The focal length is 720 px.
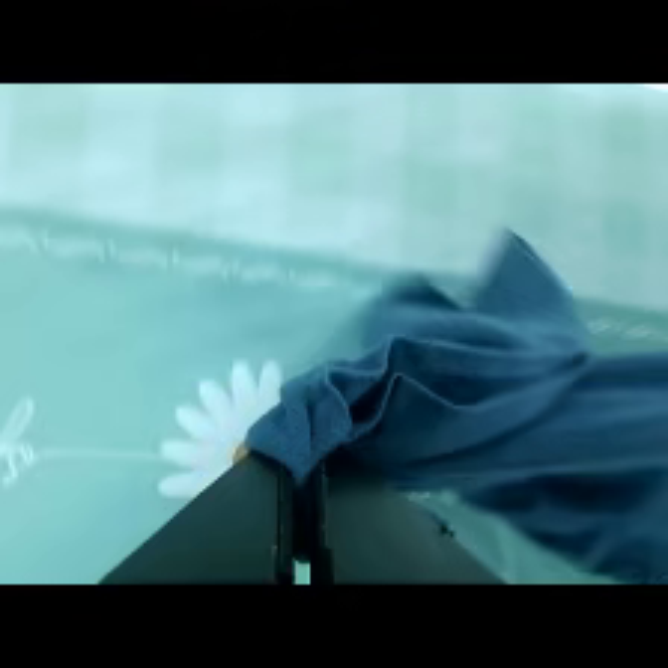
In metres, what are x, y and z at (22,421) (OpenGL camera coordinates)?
(-0.147, -0.039, -0.364)

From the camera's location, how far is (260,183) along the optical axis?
428mm

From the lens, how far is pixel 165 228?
0.404 m

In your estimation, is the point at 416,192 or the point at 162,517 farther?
the point at 416,192

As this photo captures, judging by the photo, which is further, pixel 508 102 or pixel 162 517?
pixel 508 102

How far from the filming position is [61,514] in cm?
36.3

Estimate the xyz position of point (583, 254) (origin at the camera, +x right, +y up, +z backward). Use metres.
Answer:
(0.189, 0.063, -0.498)

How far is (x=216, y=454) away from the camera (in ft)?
1.293

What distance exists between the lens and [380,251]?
0.446 m

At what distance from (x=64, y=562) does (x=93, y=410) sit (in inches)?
3.06

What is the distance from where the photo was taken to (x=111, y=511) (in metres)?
0.372

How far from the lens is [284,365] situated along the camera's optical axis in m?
0.415

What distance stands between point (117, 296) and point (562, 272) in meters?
0.295

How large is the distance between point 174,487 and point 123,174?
176mm

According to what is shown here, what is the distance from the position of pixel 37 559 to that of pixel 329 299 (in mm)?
213

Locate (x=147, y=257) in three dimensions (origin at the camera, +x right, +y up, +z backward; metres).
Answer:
(-0.091, 0.049, -0.398)

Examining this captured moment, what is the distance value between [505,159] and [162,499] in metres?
0.317

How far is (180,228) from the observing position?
1.335ft

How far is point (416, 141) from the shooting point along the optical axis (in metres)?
0.468

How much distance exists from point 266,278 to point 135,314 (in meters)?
0.079
